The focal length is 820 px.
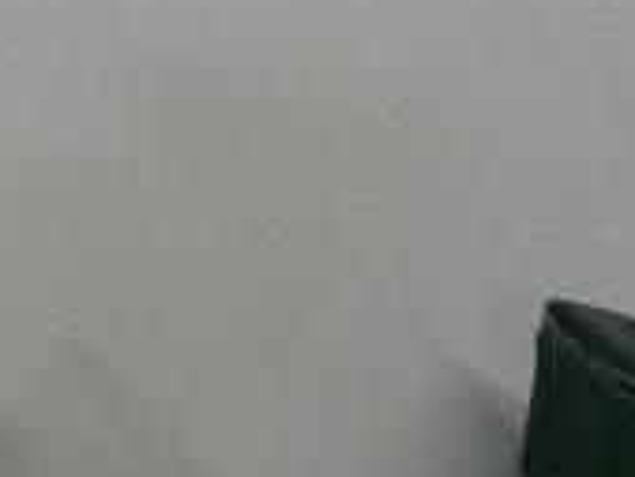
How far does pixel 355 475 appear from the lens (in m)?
0.112

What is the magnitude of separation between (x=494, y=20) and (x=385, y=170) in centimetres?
4.2

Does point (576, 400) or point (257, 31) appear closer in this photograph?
point (576, 400)

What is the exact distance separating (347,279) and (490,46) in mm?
57

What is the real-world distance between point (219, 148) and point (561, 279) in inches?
2.28

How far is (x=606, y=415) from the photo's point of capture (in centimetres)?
8.5

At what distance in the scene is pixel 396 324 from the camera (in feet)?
0.411

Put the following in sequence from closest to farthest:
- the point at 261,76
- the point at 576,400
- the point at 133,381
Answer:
the point at 576,400, the point at 133,381, the point at 261,76

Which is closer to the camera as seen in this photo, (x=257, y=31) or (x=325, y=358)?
(x=325, y=358)

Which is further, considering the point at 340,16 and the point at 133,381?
the point at 340,16

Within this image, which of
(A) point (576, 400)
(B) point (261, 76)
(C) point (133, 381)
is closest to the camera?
(A) point (576, 400)

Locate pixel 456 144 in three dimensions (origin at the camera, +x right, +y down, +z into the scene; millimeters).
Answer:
(22, -15, 145)

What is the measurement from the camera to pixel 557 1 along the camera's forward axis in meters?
0.167

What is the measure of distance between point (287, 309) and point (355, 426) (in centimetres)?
2.0

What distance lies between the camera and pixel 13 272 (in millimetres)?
120

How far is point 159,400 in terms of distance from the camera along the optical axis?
0.113 m

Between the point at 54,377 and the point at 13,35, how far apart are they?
0.224 feet

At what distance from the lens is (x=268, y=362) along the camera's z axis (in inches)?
4.68

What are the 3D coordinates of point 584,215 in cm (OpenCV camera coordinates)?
(4.2, -0.3, 14.1)

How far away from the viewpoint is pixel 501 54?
15.8cm

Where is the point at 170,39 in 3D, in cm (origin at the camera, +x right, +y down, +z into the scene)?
(-2.7, -3.6, 14.9)

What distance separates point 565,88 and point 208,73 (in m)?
0.063

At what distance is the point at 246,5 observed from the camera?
0.156 metres
